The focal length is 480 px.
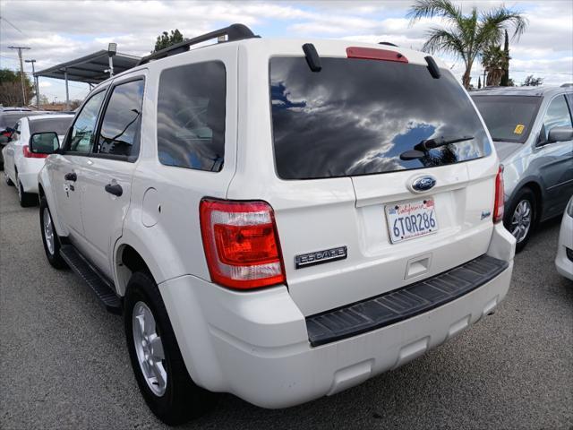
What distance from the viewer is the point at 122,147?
9.90 feet

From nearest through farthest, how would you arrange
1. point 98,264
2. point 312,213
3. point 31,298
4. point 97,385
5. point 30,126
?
point 312,213 → point 97,385 → point 98,264 → point 31,298 → point 30,126

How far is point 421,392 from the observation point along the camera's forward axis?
2.87 metres

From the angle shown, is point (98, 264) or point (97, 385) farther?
point (98, 264)

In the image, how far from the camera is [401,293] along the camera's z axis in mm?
2381

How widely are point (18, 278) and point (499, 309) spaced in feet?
15.1

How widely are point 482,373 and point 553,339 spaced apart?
0.80 metres

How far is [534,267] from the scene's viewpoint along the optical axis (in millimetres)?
4930

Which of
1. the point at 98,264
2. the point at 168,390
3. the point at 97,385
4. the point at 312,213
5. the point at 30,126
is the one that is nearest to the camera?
the point at 312,213

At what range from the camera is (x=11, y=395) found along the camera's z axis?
2877 mm

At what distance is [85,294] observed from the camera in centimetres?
446

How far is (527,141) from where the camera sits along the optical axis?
5.38 meters

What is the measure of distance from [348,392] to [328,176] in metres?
1.46

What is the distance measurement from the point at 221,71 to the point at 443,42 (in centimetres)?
1271

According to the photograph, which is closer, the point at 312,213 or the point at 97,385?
the point at 312,213

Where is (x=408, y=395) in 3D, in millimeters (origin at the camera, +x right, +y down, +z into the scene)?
(718, 1060, 2838)

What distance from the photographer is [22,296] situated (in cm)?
443

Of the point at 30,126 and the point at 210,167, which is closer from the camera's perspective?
the point at 210,167

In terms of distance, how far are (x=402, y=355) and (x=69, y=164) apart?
3.02 metres

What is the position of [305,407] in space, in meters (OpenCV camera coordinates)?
(0.11, 1.09, 2.75)

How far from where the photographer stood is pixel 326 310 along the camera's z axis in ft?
7.02

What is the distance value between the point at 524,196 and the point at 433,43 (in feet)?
30.7

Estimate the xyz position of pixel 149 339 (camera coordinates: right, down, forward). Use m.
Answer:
(-0.75, 0.68, 2.64)
